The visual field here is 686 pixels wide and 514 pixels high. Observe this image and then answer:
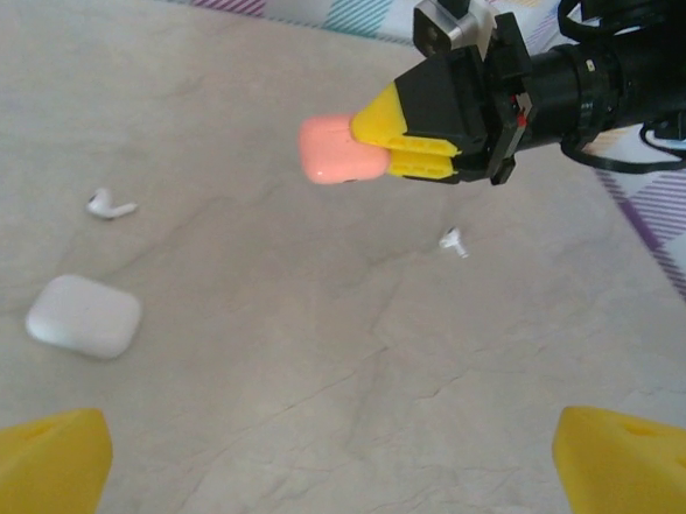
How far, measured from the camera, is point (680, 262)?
0.684m

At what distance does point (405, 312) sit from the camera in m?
0.403

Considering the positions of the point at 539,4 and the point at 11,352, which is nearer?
the point at 11,352

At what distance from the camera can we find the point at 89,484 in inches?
3.38

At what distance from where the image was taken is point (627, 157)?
2.412 ft

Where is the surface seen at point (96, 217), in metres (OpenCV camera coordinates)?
(-0.180, -0.029, 0.327)

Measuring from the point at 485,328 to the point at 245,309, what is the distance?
229 millimetres

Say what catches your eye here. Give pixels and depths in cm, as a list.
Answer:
- white rounded plastic charging case (84, 317): 27.1 cm
- salmon-pink case (336, 149): 28.8 cm
- tiny white plastic earbud (103, 206): 32.4 cm

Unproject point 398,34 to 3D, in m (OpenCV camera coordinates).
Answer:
(0.081, -0.328, 0.675)

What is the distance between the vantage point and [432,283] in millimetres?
434

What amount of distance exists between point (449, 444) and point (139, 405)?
227mm

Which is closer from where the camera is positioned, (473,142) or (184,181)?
(473,142)

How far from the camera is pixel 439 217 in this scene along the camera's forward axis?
0.490m

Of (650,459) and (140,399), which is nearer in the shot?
(650,459)

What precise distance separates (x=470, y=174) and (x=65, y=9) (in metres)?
0.407

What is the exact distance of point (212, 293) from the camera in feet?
1.101

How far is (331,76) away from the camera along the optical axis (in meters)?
0.545

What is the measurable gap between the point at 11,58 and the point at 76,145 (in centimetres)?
10.2
